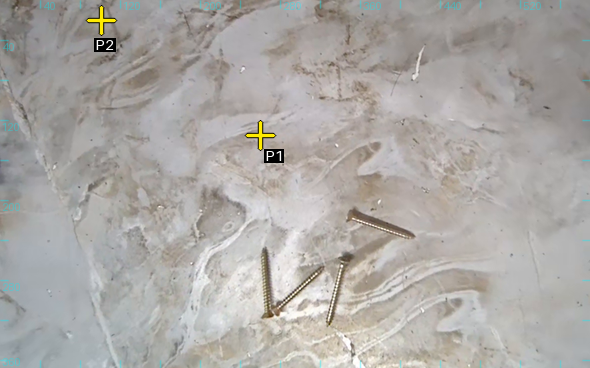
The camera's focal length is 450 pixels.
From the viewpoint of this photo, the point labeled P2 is 0.340m away.
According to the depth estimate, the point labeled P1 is 0.288m from the camera.
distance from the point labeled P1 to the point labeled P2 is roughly 0.140m
